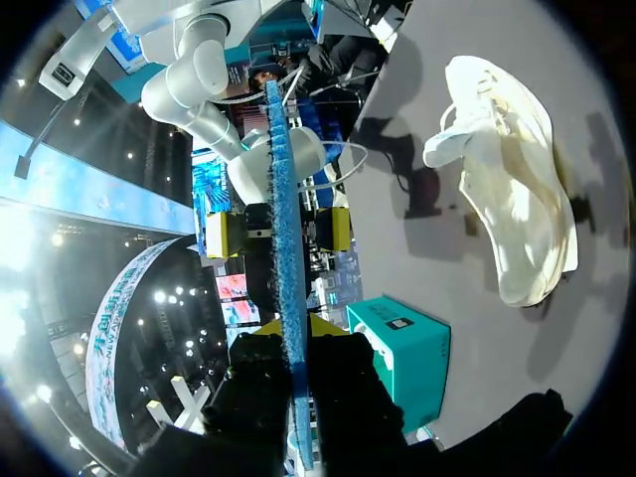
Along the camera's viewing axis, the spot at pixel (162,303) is 4.004 meters out.
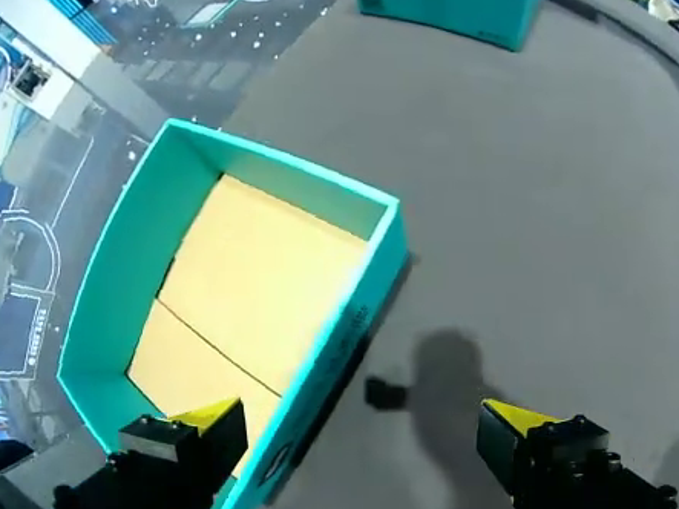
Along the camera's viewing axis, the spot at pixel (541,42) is 0.407 meters out.
